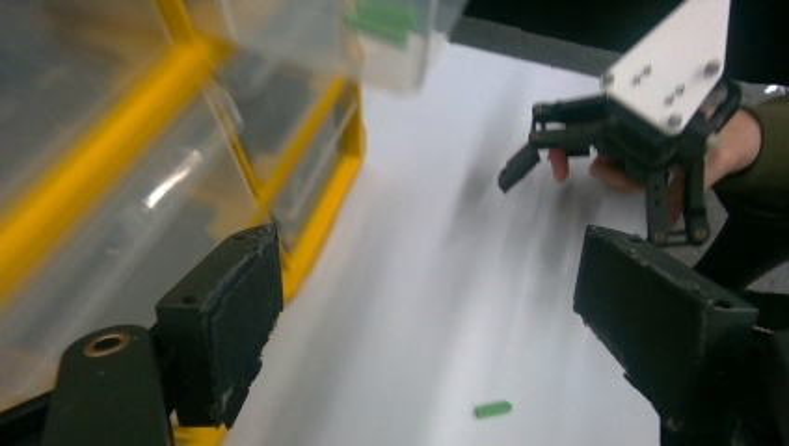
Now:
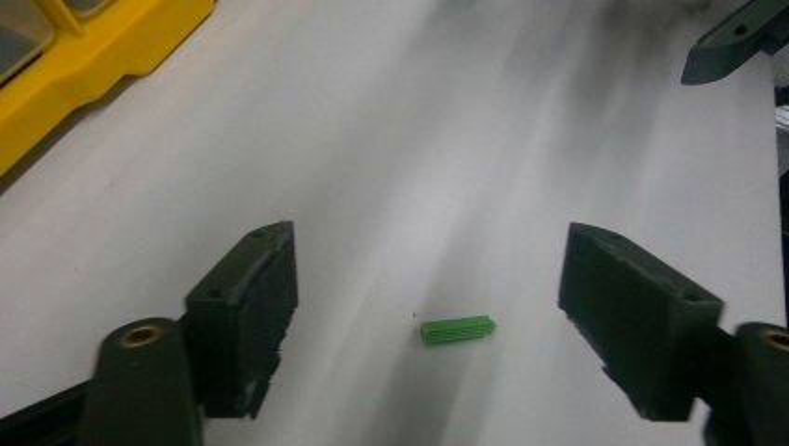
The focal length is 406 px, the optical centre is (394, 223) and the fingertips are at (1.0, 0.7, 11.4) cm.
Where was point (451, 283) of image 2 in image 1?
[487, 384]
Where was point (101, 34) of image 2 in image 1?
[297, 267]
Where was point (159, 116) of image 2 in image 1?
[322, 300]
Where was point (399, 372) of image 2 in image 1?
[466, 434]
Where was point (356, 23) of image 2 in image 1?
[416, 223]
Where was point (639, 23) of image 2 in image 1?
[579, 205]
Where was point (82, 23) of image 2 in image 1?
[290, 261]
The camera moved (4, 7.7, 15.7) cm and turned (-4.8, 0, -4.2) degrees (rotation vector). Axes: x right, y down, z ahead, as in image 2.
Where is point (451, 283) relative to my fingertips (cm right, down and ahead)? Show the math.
In image 1: (487, 384)
Lens distortion: small
Without the rotation = (487, 384) rotated by (4.8, 0, 4.2) degrees = (474, 352)
Parallax in y = 352 - 283 = 69 px
Pixels from centre = 352 - 223 = 129 px
Depth = (focal length · move down - pixels from centre · move ahead) / parallax = (406 · 7.7 - 129 · 15.7) / 69 = (3126.2 - 2025.3) / 69 = 1100.9 / 69 = 16.0 cm
Right of the camera = (x - centre x) · depth / focal length = (451 - 394) · 16.0 / 406 = 2.2 cm
Down from the camera = (y - centre y) · depth / focal length = (283 - 223) · 16.0 / 406 = 2.4 cm
From the fingertips = (right, down, depth) - fingertips = (2.2, 2.4, 16.0) - (1.0, 0.7, 11.4) = (1.2, 1.7, 4.6) cm
Between the fingers? no
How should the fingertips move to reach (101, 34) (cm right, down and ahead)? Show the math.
In image 1: (297, 267)
Lens distortion: small
Without the rotation = (297, 267) rotated by (4.8, 0, 4.2) degrees = (296, 226)
Parallax in x = 296 - 101 = 195 px
Pixels from centre = 296 - 394 = -98 px
Depth = (focal length · move right - pixels from centre · move ahead) / parallax = (406 · 4 - (-98) · 15.7) / 195 = (1624 - (-1538.6)) / 195 = 3162.6 / 195 = 16.2 cm
Right of the camera ≈ -11.9 cm
Down from the camera ≈ -7.7 cm
From the fingertips = (right, down, depth) - fingertips = (-11.9, -7.7, 16.2) - (1.0, 0.7, 11.4) = (-12.9, -8.4, 4.8) cm
Between the fingers? no
